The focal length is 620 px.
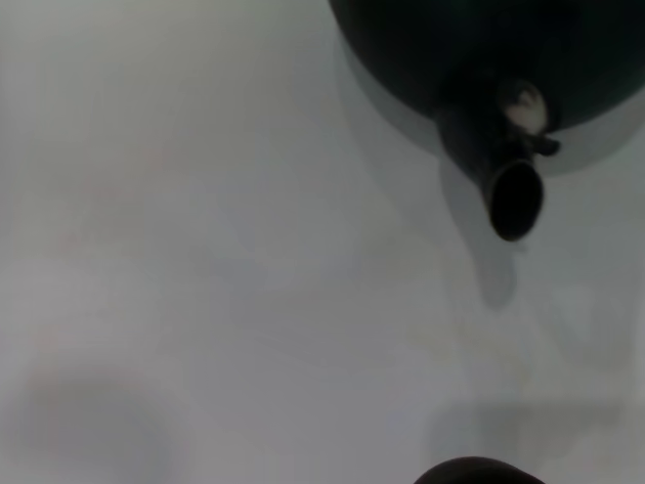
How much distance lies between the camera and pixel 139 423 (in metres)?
0.214

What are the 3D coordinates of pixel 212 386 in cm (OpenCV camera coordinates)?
(-3.8, 5.1, 21.8)

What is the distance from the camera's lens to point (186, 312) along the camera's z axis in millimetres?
221

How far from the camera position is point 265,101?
23.6 centimetres

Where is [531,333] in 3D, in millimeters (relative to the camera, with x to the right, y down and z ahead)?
(78, 34, 231)

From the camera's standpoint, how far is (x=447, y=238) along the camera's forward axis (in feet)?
0.767

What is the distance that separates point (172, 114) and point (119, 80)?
0.023 m

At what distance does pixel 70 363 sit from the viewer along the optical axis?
21.5cm

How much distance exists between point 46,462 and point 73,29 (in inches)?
6.08

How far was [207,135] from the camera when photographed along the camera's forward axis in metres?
0.232

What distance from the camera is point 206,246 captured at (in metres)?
0.225

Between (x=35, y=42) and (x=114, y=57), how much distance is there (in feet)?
0.094

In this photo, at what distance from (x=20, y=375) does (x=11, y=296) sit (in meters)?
0.027

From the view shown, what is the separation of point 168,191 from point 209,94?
0.132 ft

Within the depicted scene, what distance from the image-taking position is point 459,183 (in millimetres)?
238

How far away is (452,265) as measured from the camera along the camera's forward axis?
23.2 centimetres

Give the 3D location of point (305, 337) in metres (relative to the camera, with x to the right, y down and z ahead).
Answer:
(-0.006, 0.034, 0.223)

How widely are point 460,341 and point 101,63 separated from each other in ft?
0.549
